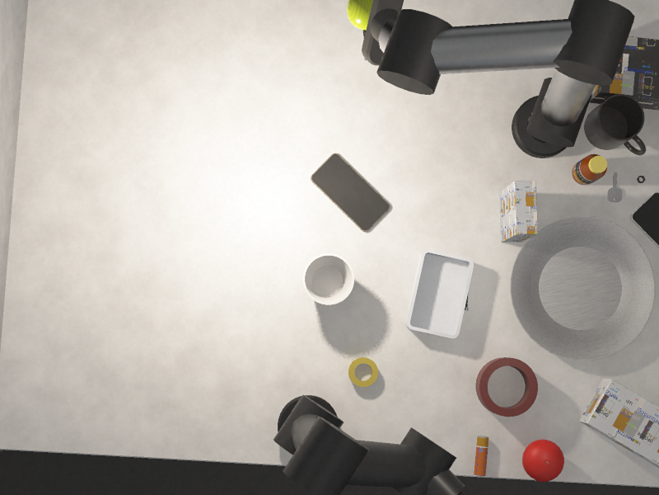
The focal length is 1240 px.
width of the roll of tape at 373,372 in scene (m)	0.05
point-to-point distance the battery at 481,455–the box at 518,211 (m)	0.45
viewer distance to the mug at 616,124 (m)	2.29
